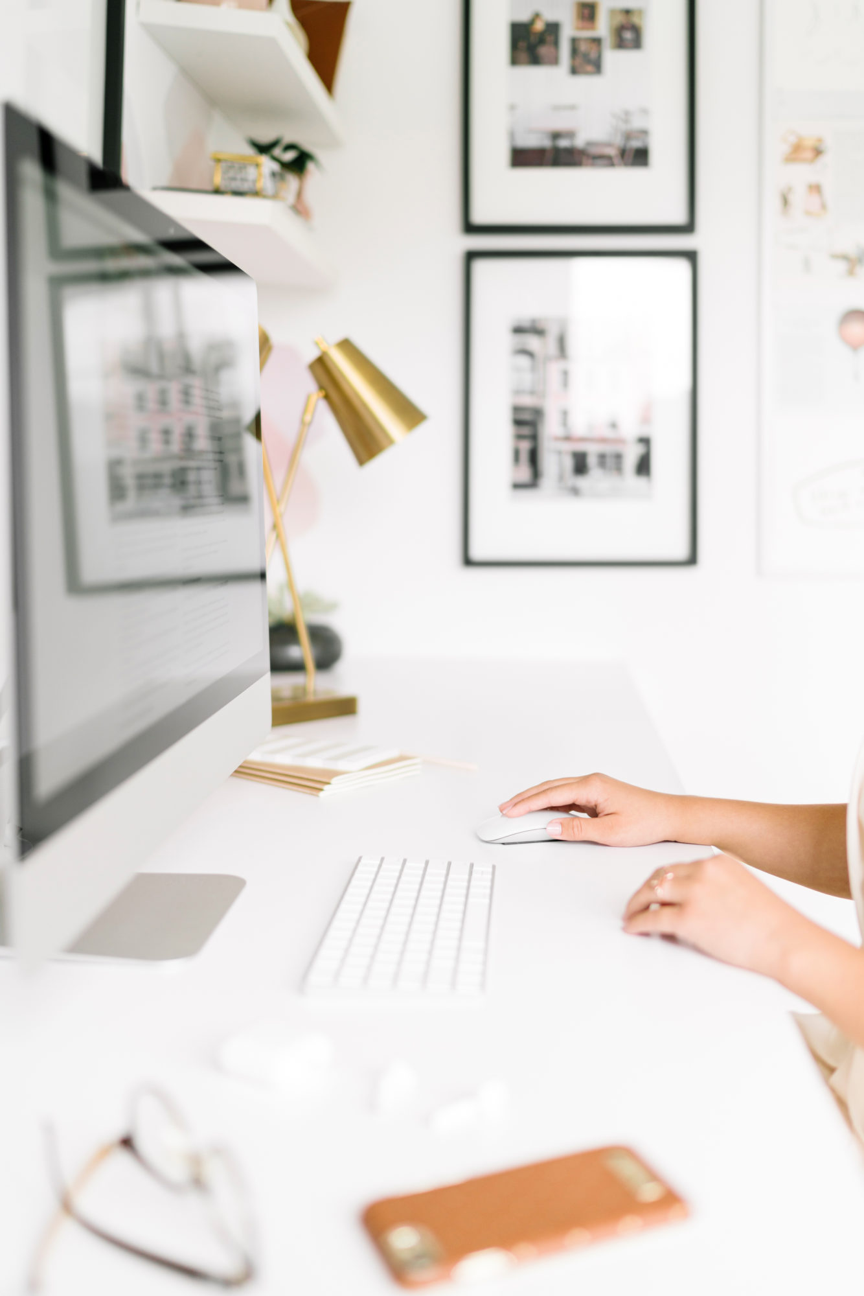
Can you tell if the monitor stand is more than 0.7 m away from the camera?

Yep

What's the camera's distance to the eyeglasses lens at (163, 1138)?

Around 0.71 m

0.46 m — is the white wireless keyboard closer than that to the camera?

Nope

